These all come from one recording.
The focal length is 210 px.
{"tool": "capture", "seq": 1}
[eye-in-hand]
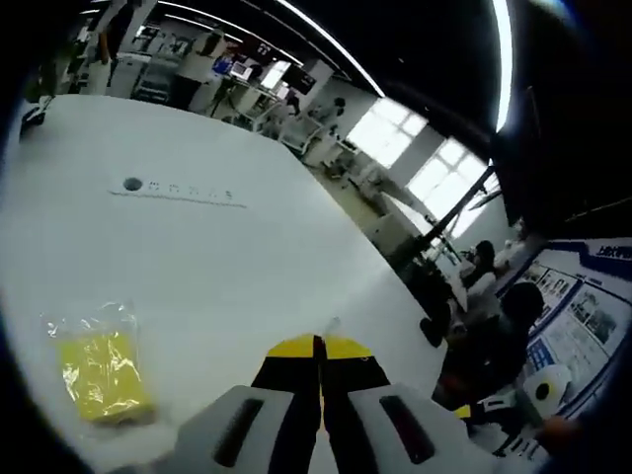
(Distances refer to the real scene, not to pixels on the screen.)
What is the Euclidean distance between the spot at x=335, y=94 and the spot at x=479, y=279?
20.8ft or so.
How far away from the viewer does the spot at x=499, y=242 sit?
Maybe 10.2ft.
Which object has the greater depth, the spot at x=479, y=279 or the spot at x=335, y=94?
The spot at x=335, y=94 is further.
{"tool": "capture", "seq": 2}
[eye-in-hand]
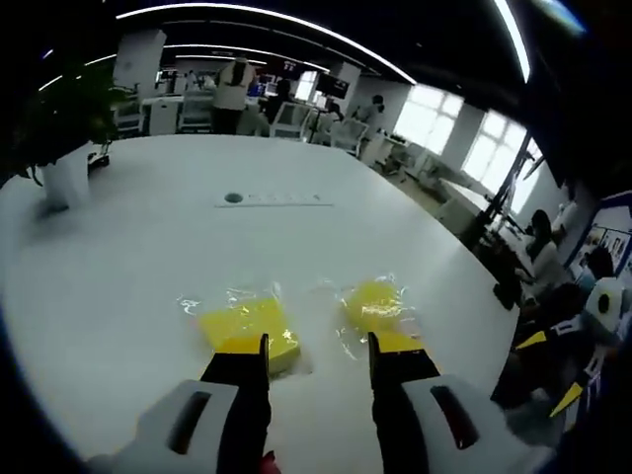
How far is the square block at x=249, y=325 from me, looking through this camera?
Estimated at 0.6ft.
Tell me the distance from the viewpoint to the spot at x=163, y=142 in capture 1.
Roughly 1.3ft.
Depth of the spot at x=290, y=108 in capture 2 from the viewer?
Its depth is about 7.3ft.
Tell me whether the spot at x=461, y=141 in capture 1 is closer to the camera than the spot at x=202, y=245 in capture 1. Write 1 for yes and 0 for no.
0
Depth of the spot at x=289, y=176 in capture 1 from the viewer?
The camera is 2.4ft from the spot at x=289, y=176 in capture 1.
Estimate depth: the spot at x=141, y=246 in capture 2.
0.8ft from the camera.
